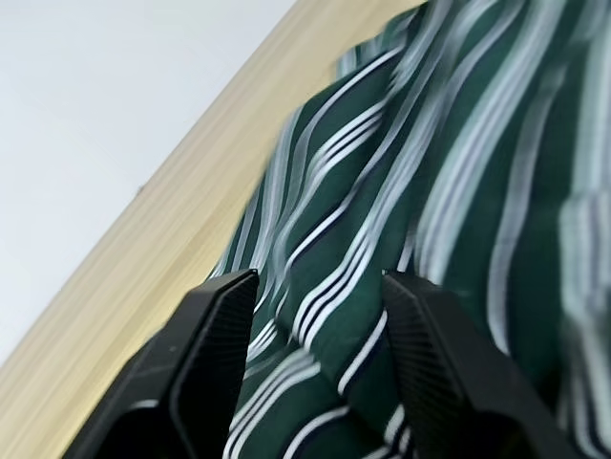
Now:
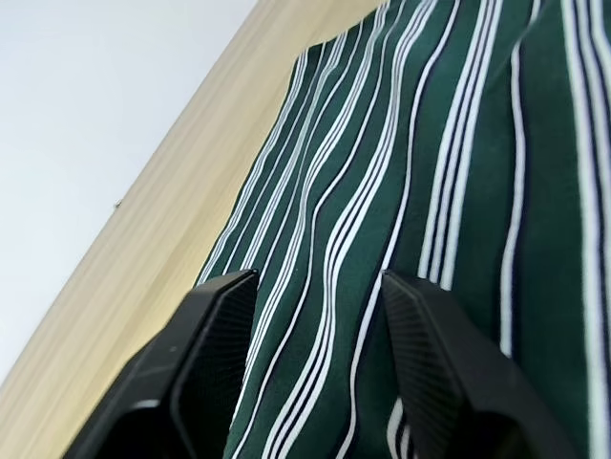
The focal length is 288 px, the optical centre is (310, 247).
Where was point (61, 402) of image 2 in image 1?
[61, 368]
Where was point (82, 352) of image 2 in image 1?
[88, 321]
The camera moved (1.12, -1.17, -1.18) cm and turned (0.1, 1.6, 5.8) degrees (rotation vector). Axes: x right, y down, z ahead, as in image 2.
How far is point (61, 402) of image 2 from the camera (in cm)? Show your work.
In image 1: (61, 368)
Lens distortion: small
Corrected for the turn = (61, 368) rotated by (-0.1, -1.6, -5.8) degrees = (60, 397)
Parallax in y = 397 - 402 = -5 px, too small to triangulate
Depth by eye ≈ 31.0 cm
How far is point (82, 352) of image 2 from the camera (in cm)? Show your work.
In image 1: (88, 321)
Lens distortion: small
Corrected for the turn = (88, 321) rotated by (-0.1, -1.6, -5.8) degrees = (84, 346)
Parallax in y = 346 - 352 = -6 px, too small to triangulate
Depth by eye ≈ 33.7 cm
